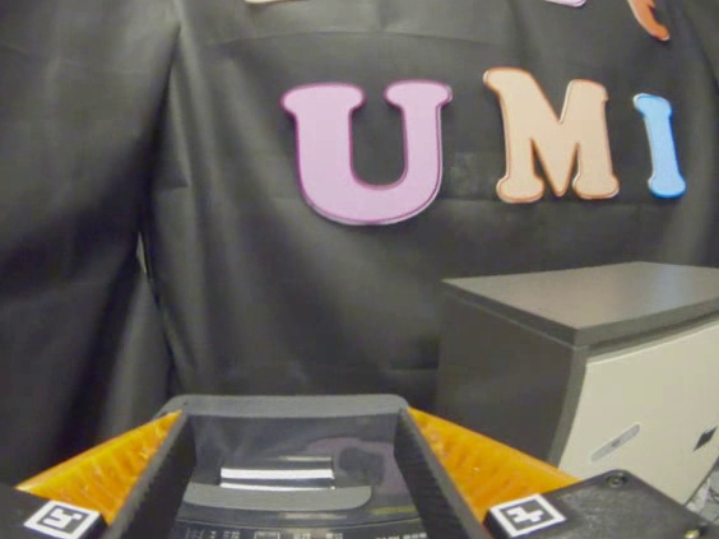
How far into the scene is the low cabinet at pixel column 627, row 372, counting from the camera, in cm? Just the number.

27.0

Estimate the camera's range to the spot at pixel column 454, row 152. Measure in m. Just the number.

0.724

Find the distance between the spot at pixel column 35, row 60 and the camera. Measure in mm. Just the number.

328

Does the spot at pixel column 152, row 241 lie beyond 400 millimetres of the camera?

Yes

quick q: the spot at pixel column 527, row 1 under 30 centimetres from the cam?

No

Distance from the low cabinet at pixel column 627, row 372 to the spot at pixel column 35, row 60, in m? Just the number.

0.714

